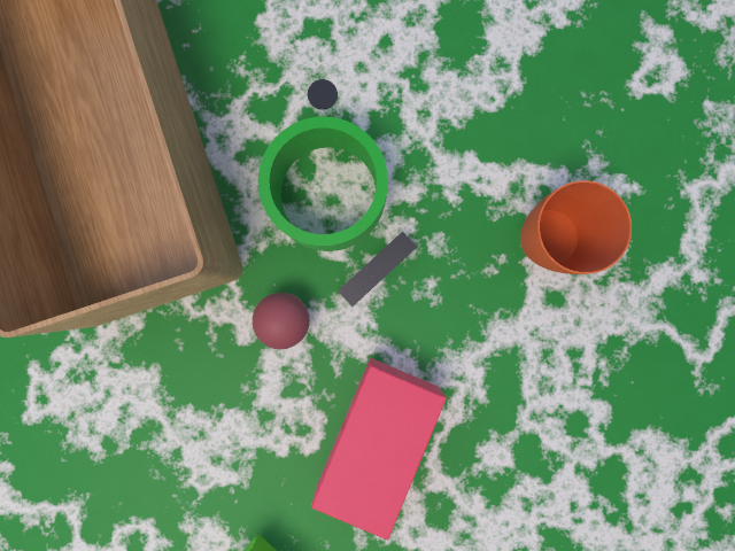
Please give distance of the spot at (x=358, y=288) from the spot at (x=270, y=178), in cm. 10.6 cm.
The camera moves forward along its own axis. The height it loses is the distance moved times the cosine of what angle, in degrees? 2 deg.
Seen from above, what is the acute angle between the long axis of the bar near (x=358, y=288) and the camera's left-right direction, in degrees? 43 deg.
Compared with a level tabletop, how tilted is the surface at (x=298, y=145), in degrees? 90 deg.
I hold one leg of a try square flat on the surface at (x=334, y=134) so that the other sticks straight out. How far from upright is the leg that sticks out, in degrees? 89 deg.
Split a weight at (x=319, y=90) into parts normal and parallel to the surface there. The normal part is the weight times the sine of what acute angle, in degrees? 90 deg.
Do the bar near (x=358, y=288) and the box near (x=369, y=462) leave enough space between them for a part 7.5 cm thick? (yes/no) No.
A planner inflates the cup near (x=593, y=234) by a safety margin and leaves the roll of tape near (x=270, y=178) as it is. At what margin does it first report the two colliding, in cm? 10.3 cm.
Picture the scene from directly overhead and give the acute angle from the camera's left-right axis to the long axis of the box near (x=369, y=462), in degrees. 67 deg.
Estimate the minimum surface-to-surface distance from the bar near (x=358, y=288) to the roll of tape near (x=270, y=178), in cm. 1.7 cm.
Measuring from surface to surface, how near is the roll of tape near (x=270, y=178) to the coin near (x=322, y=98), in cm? 2.3 cm.
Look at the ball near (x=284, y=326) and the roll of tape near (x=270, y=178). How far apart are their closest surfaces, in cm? 3.8 cm.
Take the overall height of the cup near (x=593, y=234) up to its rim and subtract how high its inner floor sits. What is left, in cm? 6.5 cm.
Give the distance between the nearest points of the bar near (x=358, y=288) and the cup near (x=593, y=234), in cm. 8.0 cm.
